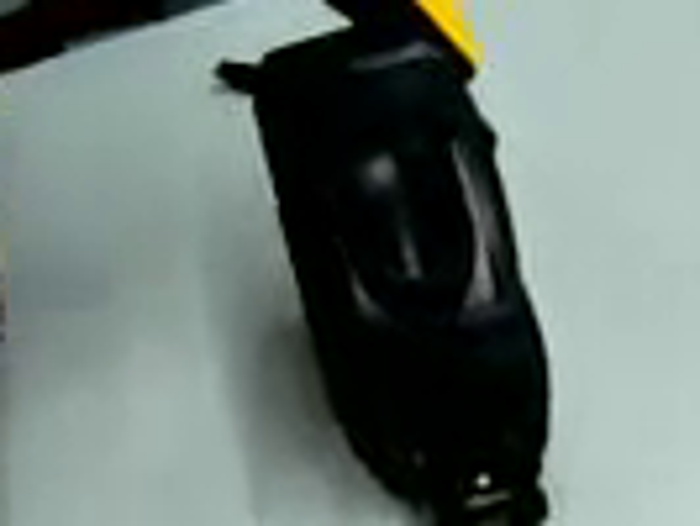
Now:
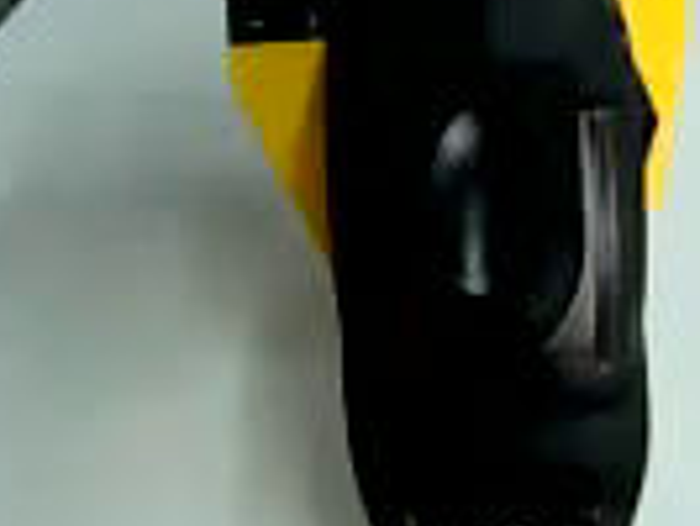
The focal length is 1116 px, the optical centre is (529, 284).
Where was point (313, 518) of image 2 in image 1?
[313, 486]
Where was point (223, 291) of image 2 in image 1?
[185, 338]
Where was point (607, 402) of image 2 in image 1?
[501, 331]
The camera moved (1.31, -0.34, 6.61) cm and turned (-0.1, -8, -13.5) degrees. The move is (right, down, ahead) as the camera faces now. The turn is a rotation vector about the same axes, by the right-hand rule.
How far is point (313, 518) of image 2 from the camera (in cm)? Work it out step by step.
Match in image 1: (313, 486)
Lens distortion: small
Corrected for the turn = (313, 486) rotated by (0.1, 8, 13.5) degrees = (430, 443)
Parallax in x = 430 − 313 = 117 px
Pixels from centre = 430 − 529 = -99 px
Depth = (focal length × move right − pixels from centre × move ahead) / parallax = (1116 × 1.31 − (-99) × 6.61) / 117 = (1461.96 − (-654.39)) / 117 = 2116.35 / 117 = 18.1 cm
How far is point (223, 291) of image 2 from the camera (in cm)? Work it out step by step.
Match in image 1: (185, 338)
Lens distortion: too large to triangulate
Estimated depth ≈ 23.9 cm
